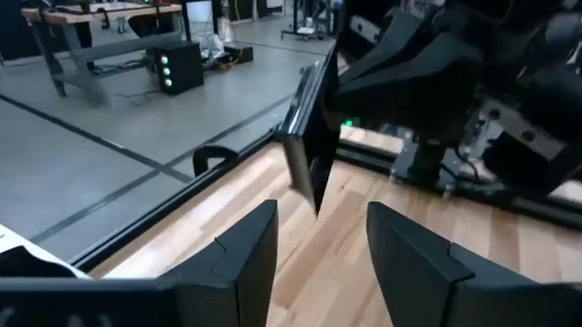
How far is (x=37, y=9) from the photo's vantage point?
280.0 centimetres

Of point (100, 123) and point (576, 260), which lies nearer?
point (576, 260)

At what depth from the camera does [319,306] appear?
412 mm

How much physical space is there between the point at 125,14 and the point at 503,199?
3.326 metres

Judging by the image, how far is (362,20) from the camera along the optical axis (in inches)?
9.49

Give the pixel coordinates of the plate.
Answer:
[311, 150]

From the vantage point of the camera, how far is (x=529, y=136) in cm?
16.1

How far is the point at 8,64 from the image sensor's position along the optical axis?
418.7 cm

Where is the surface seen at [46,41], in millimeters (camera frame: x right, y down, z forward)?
(-2296, -1146, 2993)

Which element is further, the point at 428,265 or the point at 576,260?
the point at 576,260

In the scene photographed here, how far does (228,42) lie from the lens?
4.585 metres

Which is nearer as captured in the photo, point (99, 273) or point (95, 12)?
point (99, 273)

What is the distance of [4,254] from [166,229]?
278 mm

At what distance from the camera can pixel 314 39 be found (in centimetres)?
553.3

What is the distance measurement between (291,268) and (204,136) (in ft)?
7.653

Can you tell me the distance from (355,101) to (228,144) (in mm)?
2416

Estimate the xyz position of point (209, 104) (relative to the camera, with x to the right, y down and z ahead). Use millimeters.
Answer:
(-821, -591, 3209)

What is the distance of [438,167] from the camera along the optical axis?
24.76 inches
